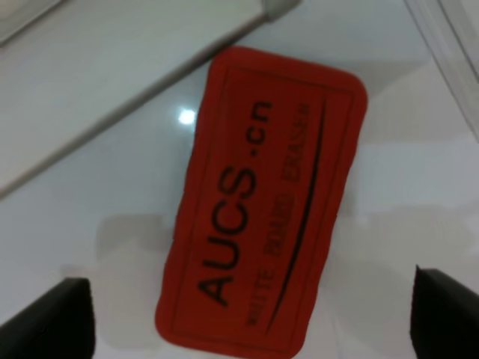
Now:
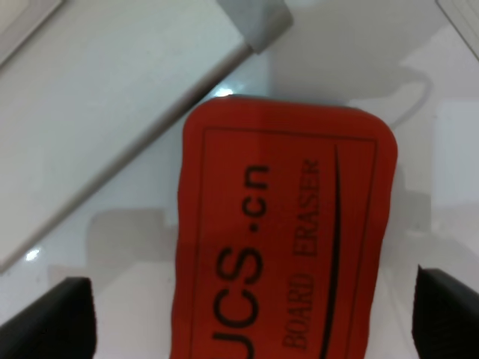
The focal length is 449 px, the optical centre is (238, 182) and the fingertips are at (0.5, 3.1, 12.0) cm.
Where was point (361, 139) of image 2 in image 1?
[341, 90]
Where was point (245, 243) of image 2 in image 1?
[244, 164]
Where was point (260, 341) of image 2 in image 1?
[245, 247]
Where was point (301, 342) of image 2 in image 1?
[277, 250]
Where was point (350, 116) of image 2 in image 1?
[336, 70]
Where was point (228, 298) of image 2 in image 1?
[225, 209]
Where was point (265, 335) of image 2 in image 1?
[250, 242]
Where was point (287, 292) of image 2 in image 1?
[272, 208]
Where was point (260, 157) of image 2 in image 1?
[267, 96]
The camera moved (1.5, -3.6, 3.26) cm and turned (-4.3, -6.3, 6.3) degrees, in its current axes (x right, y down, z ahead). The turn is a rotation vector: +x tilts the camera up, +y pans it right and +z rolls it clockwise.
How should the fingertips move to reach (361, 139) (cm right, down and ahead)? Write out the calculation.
Match in image 1: (341, 90)
Lens distortion: small
With the camera's turn undone = (341, 90) rotated by (4.3, 6.3, -6.3) degrees = (384, 37)
Parallax in y = 37 - 139 = -102 px
Pixels from centre = 37 - 182 = -145 px
Depth = (focal length * move down - pixels from centre * move ahead) / parallax = (449 * (-3.6) - (-145) * 3.26) / (-102) = (-1616.4 - (-472.7)) / (-102) = -1143.7 / (-102) = 11.2 cm
Right of the camera = (x - centre x) * depth / focal length = (361 - 238) * 11.2 / 449 = 3.1 cm
Down from the camera = (y - centre y) * depth / focal length = (139 - 182) * 11.2 / 449 = -1.1 cm
From the fingertips = (right, down, depth) - fingertips = (3.1, -1.1, 11.2) - (0.5, 3.1, 12.0) = (2.6, -4.2, -0.8) cm
Between the fingers? no
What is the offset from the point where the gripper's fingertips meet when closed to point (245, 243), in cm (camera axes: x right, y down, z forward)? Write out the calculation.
Match in image 1: (244, 164)
Lens distortion: small
With the camera's turn undone = (244, 164) rotated by (4.3, 6.3, -6.3) degrees = (290, 127)
Parallax in y = 127 - 243 = -116 px
Pixels from centre = 127 - 182 = -55 px
Depth = (focal length * move down - pixels from centre * move ahead) / parallax = (449 * (-3.6) - (-55) * 3.26) / (-116) = (-1616.4 - (-179.3)) / (-116) = -1437.1 / (-116) = 12.4 cm
Right of the camera = (x - centre x) * depth / focal length = (245 - 238) * 12.4 / 449 = 0.2 cm
Down from the camera = (y - centre y) * depth / focal length = (243 - 182) * 12.4 / 449 = 1.7 cm
From the fingertips = (right, down, depth) - fingertips = (0.2, 1.7, 12.4) - (0.5, 3.1, 12.0) = (-0.3, -1.4, 0.4) cm
Between the fingers? maybe
